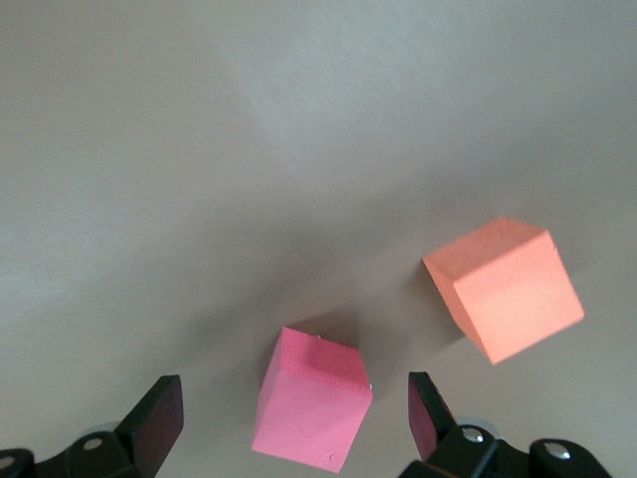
With the camera unmoved, the horizontal direction the orange cube at <505, 289> must move in to be centred is left.
Which way the orange cube at <505, 289> moves to reach the loose red block at <311, 412>, left or right in the image: left.
Sliding the loose red block at <311, 412> over to the orange cube at <505, 289> would move it in the image in this vertical direction: up.
